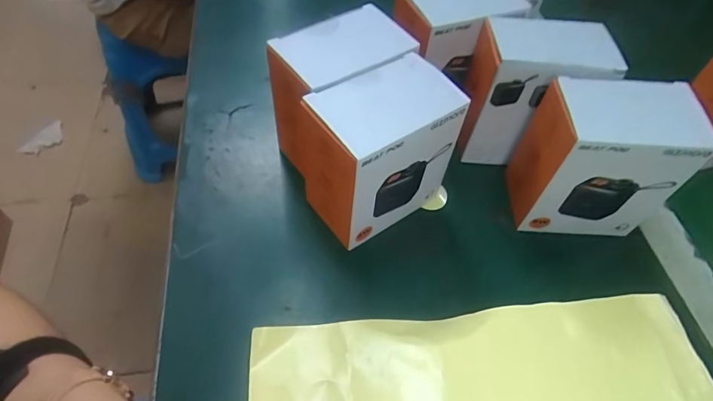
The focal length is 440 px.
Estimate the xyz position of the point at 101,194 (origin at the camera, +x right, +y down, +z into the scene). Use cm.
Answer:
(-74.9, -1.7, 129.9)

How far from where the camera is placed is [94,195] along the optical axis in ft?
4.263

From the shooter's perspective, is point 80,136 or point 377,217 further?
point 80,136

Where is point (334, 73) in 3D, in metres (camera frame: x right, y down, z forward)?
(-0.015, -0.087, 0.304)

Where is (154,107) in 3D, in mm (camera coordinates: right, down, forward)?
(-719, -332, 1577)

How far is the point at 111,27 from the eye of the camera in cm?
105.9

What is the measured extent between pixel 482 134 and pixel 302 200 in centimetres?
16.9

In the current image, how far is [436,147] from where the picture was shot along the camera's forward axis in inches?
12.62

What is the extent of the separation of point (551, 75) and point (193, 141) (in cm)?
31.7

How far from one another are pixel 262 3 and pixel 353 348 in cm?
51.5

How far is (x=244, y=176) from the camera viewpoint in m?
0.400

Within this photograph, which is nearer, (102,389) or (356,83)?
(102,389)

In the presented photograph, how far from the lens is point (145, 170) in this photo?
1.375 meters

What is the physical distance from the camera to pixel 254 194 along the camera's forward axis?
392 millimetres

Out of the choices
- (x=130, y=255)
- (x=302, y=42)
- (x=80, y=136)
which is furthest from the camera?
(x=80, y=136)

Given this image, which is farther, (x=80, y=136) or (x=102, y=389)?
(x=80, y=136)

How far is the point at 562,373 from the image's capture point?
1.000 ft

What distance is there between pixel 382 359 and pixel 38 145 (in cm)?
159.5

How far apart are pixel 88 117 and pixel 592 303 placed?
5.391 feet

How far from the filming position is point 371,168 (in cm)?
28.4

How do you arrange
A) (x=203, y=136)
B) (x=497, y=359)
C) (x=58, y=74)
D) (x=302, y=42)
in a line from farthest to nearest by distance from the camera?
1. (x=58, y=74)
2. (x=203, y=136)
3. (x=302, y=42)
4. (x=497, y=359)

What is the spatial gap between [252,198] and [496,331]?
22.6 centimetres

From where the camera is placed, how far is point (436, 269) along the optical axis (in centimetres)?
38.0
